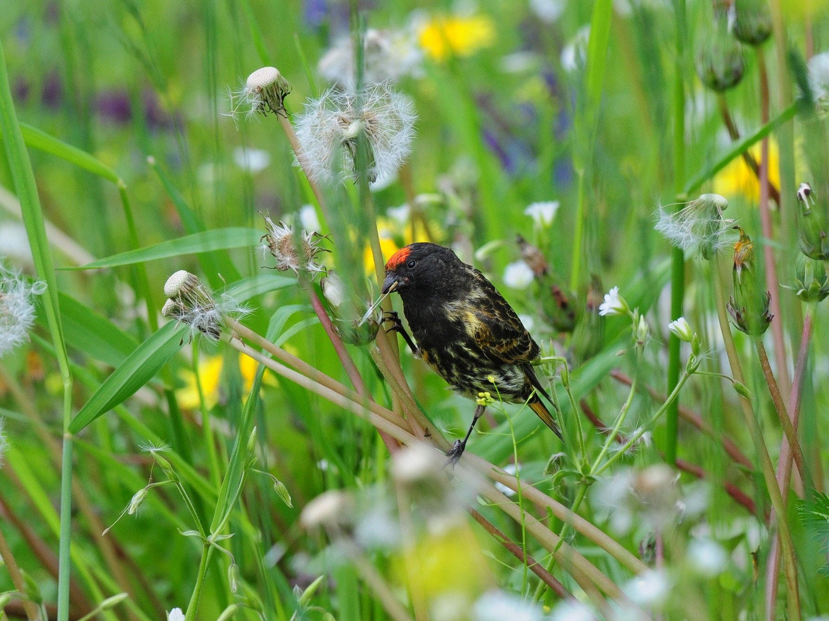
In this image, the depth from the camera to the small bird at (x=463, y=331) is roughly 0.587 meters.
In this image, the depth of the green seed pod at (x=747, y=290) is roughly 0.475 meters.
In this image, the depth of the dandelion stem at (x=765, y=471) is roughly 0.465 meters.
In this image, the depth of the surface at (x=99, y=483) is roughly 0.754 meters.
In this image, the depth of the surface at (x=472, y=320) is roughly 0.590 meters.
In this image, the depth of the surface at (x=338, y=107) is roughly 0.498 meters.
